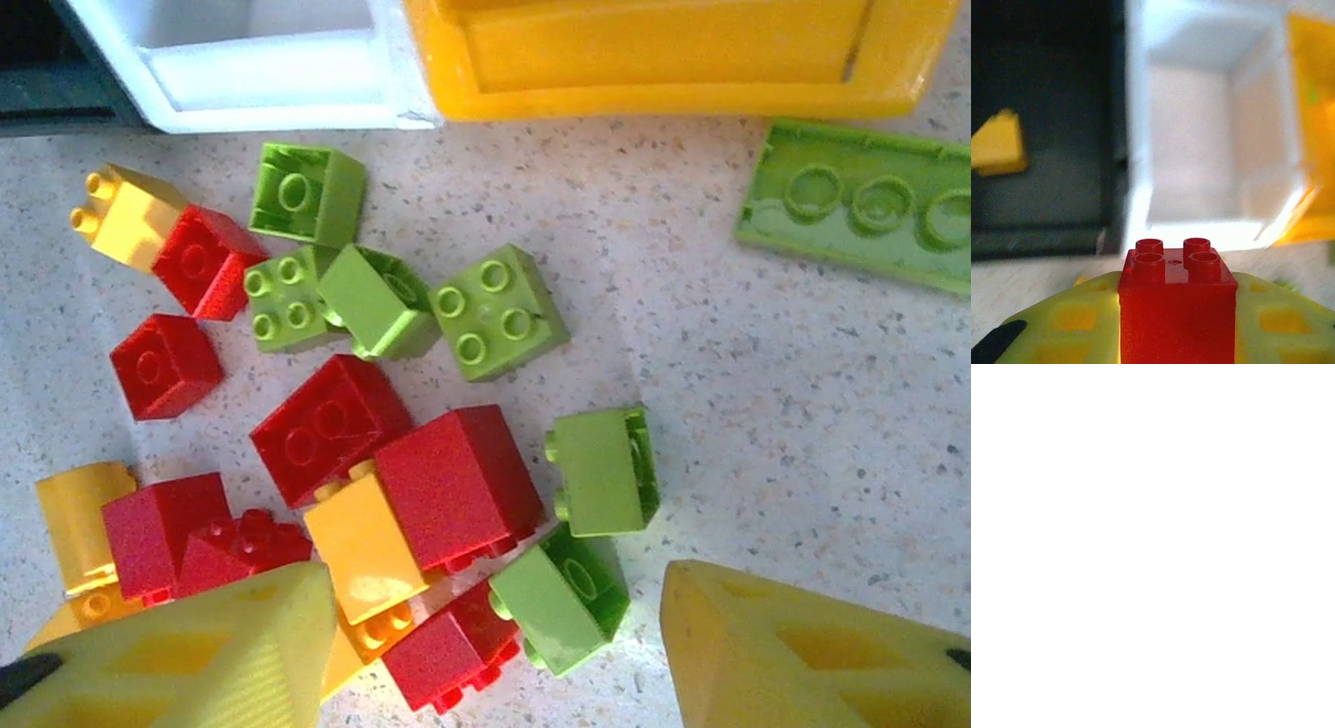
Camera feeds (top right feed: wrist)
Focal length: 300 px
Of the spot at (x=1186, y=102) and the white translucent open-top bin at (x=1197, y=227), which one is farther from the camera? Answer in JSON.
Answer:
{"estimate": "spot at (x=1186, y=102)"}
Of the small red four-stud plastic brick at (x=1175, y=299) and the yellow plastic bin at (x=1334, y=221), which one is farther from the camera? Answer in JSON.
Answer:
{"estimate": "yellow plastic bin"}
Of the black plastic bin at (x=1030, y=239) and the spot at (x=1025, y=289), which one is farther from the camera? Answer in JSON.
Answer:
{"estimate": "spot at (x=1025, y=289)"}
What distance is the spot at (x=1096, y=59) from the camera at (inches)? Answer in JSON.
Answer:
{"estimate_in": 10.2}
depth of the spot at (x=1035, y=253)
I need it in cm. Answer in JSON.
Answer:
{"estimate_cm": 19.5}
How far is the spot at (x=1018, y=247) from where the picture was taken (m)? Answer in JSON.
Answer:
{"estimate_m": 0.190}
